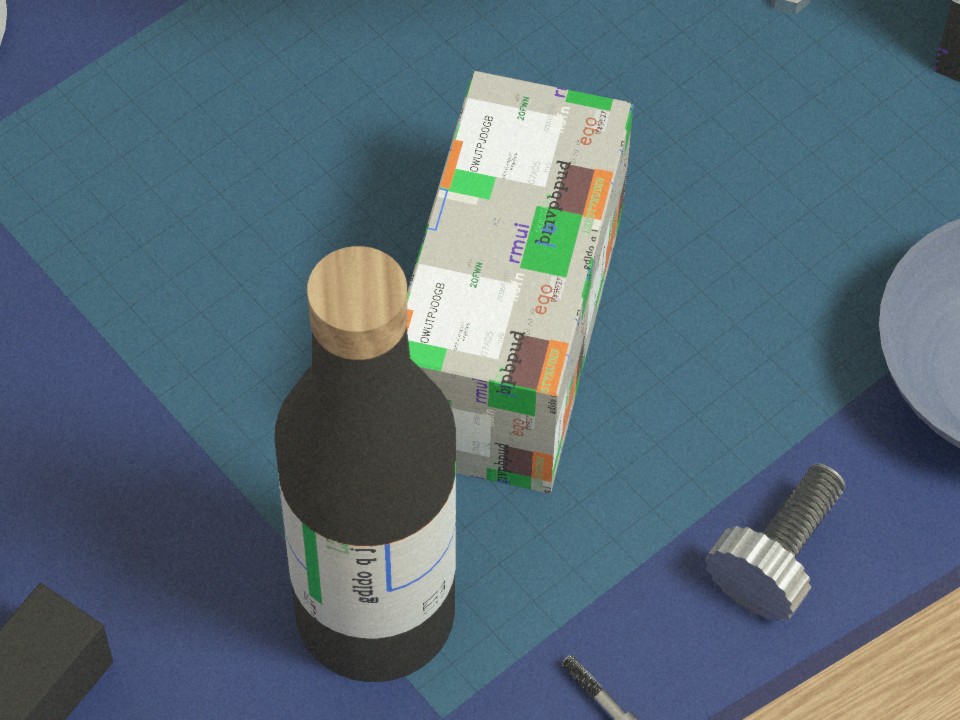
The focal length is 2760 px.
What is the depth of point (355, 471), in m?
0.88
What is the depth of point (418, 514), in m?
0.91
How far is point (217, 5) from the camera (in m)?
1.17
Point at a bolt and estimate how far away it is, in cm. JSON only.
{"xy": [773, 551], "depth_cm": 100.1}
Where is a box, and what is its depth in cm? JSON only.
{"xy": [518, 268], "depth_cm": 101.1}
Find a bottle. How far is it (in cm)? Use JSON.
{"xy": [367, 479], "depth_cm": 88.4}
